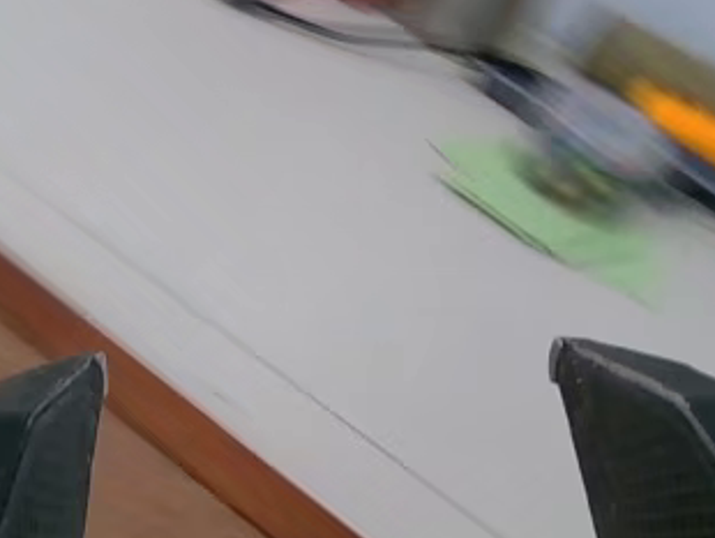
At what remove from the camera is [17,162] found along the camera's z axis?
12.11 inches

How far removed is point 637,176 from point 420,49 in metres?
0.164

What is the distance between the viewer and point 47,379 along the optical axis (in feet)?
0.284

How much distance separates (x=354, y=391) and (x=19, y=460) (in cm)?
21.9

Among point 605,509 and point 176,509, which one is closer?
point 605,509

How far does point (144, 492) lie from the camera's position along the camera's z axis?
0.216 meters

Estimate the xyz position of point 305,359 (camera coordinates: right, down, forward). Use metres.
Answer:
(-0.017, 0.029, 0.289)

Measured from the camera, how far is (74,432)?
3.45 inches

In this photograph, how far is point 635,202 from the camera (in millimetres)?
488

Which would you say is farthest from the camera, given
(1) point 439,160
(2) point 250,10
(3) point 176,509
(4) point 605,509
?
(2) point 250,10

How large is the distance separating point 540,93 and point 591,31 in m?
0.123

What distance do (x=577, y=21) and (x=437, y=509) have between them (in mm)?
485

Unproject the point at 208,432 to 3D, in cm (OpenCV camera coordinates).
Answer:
(-3.9, 4.2, 23.3)

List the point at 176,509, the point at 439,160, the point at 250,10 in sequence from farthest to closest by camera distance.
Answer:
the point at 250,10, the point at 439,160, the point at 176,509

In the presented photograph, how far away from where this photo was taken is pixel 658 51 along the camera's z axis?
0.613 metres

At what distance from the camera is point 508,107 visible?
0.534 m

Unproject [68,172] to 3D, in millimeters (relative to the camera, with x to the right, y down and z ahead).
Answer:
(-103, -35, 316)

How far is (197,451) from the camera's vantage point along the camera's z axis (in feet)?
0.751

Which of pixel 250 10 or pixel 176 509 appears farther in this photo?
pixel 250 10

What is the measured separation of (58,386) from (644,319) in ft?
1.145

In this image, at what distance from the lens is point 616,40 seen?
62.3 cm

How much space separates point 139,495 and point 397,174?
0.234 m
